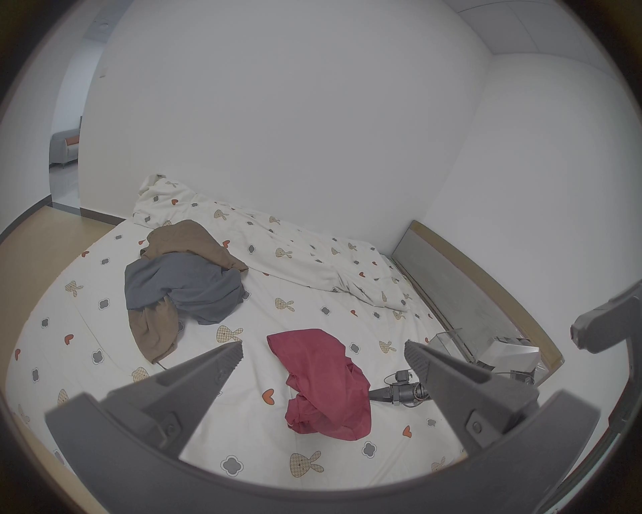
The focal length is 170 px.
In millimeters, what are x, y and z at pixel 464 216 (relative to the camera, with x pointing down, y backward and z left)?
(-330, -1093, -1131)

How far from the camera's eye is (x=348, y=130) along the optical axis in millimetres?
959

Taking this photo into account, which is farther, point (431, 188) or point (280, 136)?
point (431, 188)

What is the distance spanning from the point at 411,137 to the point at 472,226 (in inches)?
31.58

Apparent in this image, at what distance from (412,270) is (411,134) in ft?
3.533

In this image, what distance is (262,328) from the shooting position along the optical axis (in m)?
0.532

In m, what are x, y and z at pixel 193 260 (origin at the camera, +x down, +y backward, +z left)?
(0.007, -0.448, 0.381)

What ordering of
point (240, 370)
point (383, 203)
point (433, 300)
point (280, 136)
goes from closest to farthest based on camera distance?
point (240, 370) < point (280, 136) < point (433, 300) < point (383, 203)

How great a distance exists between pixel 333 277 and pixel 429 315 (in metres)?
0.737

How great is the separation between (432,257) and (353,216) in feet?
2.250

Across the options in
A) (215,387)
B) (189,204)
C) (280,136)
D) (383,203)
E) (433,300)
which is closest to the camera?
(215,387)

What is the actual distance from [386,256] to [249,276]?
1.301m

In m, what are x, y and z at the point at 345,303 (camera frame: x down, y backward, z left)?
(0.216, -0.809, -0.117)

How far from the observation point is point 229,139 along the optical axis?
84.9 cm

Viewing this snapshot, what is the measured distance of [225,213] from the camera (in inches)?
35.07

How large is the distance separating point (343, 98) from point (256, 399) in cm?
146.6

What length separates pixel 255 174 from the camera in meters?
1.006

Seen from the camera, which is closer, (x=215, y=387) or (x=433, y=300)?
(x=215, y=387)

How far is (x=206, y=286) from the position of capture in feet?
1.437

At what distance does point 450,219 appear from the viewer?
1212 millimetres

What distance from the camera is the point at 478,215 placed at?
3.249 ft

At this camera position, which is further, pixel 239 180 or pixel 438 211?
pixel 438 211

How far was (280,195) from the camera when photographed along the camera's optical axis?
1115 millimetres
